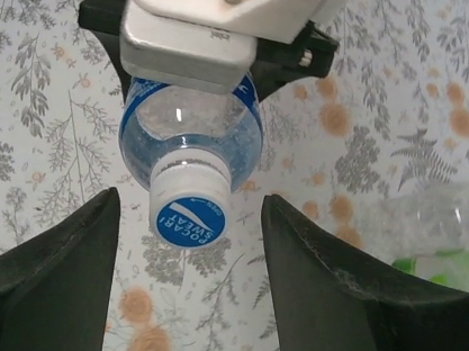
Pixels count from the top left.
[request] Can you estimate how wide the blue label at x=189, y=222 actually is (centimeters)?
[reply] 2.4 centimeters.
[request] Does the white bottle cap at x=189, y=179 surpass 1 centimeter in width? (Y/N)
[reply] Y.
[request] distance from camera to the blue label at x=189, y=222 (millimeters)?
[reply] 157 millimeters.
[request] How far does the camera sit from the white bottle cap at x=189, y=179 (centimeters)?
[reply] 15.6 centimeters.
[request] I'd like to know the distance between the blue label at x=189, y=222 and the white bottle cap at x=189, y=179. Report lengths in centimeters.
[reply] 1.5 centimeters.
